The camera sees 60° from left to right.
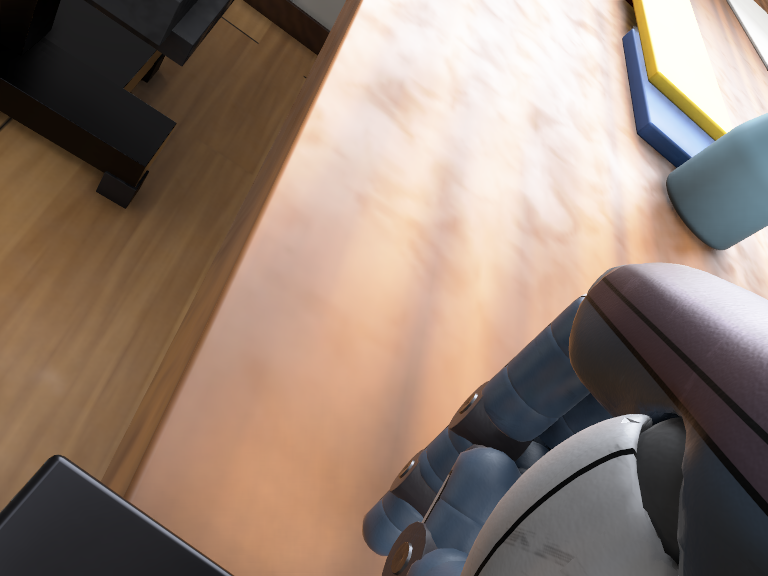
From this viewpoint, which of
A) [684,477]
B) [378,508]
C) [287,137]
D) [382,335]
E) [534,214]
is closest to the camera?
[684,477]

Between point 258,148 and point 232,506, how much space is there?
4.748 ft

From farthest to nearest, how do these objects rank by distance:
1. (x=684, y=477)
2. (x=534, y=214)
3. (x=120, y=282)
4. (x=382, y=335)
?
(x=120, y=282), (x=534, y=214), (x=382, y=335), (x=684, y=477)

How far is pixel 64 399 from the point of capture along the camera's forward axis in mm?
995

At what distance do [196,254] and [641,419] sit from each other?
4.130 feet

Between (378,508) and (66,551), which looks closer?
(66,551)

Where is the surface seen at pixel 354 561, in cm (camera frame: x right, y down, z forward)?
(-0.7, 6.7, 16.1)

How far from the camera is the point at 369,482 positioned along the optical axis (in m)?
0.175

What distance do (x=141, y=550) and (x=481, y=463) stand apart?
2.45 inches

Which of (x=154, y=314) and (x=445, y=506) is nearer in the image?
(x=445, y=506)

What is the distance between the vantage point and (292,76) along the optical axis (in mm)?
1742

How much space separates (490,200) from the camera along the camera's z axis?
11.19 inches

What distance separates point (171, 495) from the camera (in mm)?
143

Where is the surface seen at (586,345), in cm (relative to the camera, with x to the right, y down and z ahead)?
(3.1, 0.9, 10.1)

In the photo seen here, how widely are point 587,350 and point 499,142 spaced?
0.232 m

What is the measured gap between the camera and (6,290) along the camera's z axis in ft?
3.364

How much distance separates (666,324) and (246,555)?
105 millimetres

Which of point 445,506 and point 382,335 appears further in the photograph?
point 382,335

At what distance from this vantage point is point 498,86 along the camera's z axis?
1.140ft

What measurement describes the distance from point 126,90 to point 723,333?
4.265ft

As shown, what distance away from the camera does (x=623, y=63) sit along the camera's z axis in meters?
0.500

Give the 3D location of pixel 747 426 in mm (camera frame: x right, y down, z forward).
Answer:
(35, 13, 63)

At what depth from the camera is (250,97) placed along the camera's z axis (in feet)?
5.246
